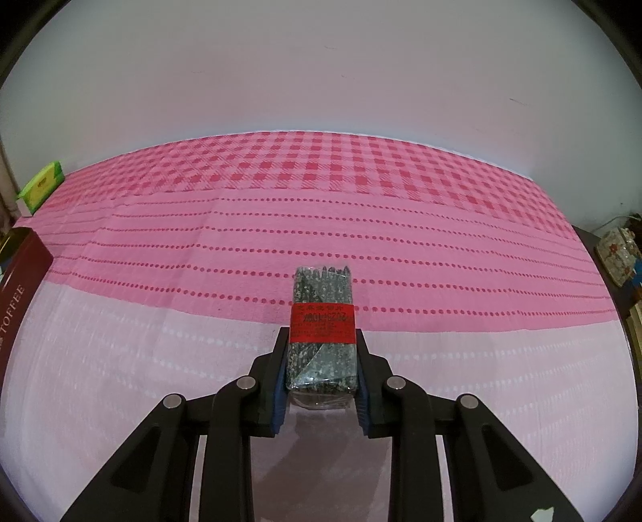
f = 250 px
<question>Between the spot at pixel [407, 338] and the spot at pixel [411, 407], what's closest to the camera? Answer in a sentence.</question>
<answer>Pretty sure it's the spot at pixel [411, 407].</answer>
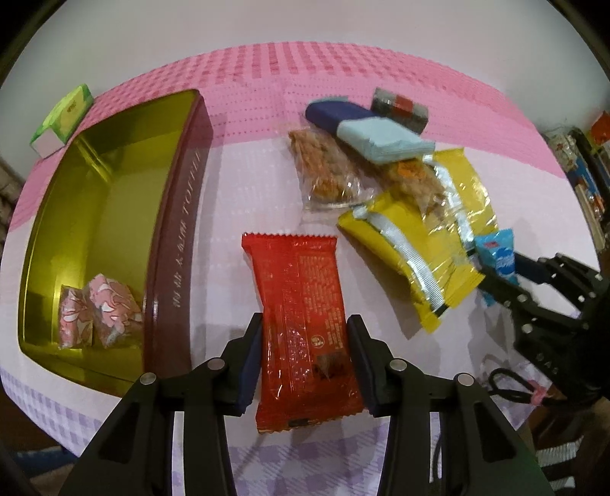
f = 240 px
<question>Between the spot at pixel [480, 126] and the spot at pixel [361, 297], what's closest to the camera? Answer in a sentence.</question>
<answer>Pretty sure it's the spot at pixel [361, 297].</answer>
